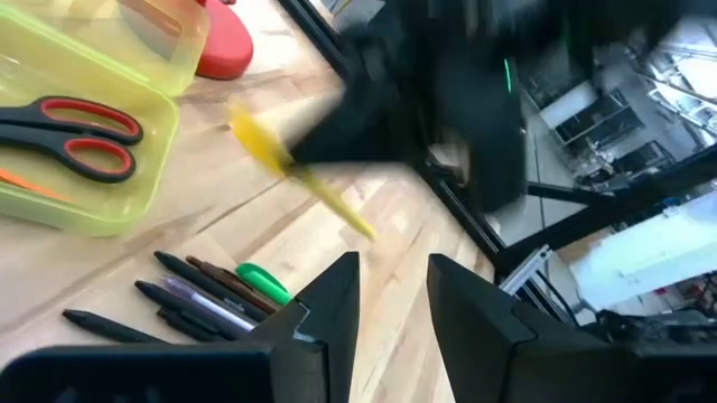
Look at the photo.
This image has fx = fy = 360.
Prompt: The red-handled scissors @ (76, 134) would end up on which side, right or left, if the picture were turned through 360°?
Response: left

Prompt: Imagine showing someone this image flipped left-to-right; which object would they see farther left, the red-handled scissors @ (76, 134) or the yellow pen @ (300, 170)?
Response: the yellow pen

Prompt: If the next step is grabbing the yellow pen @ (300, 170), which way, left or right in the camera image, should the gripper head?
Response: left

